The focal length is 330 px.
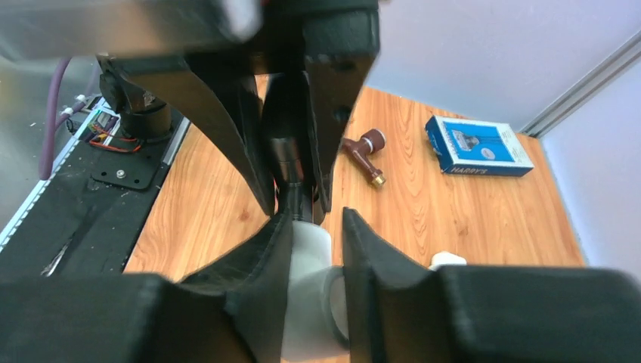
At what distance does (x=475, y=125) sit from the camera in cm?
64.1

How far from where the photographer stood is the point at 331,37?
0.09 m

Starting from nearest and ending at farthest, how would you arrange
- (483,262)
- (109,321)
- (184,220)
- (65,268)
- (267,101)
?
(109,321) → (267,101) → (65,268) → (184,220) → (483,262)

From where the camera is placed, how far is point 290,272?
0.13 m

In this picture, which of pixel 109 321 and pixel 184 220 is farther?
pixel 184 220

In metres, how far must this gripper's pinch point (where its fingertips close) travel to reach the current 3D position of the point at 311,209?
0.01

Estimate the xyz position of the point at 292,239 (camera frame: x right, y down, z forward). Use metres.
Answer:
(-0.011, 0.025, 0.137)

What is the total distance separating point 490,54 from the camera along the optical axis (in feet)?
2.09

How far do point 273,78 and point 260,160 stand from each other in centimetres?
4.2

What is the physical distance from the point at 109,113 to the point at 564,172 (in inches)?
33.53

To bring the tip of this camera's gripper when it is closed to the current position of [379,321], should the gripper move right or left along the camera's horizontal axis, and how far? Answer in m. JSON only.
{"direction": "right", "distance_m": 0.017}

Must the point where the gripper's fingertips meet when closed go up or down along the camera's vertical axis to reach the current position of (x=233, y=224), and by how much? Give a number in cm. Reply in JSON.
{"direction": "down", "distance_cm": 4.2}

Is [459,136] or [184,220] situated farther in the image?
[459,136]

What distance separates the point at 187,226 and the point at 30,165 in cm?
20.3

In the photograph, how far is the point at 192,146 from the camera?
1.565 feet

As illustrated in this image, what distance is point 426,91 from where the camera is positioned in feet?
2.36

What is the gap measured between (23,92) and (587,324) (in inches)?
24.10

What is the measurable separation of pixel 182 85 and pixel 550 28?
716 millimetres

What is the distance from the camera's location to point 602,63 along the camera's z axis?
0.62 metres

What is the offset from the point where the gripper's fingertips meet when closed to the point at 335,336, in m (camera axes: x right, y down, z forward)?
(0.012, 0.034, -0.041)

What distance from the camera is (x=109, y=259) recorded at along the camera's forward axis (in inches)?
14.32

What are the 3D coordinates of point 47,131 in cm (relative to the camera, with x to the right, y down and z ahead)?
(-34.8, -6.2, 41.4)

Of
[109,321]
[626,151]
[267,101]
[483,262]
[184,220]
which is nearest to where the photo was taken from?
[109,321]

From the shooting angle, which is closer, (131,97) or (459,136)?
(131,97)

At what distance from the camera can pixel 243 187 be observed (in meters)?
0.46

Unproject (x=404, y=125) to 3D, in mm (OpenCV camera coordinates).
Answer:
(169, -106, 633)

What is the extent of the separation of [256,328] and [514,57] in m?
0.75
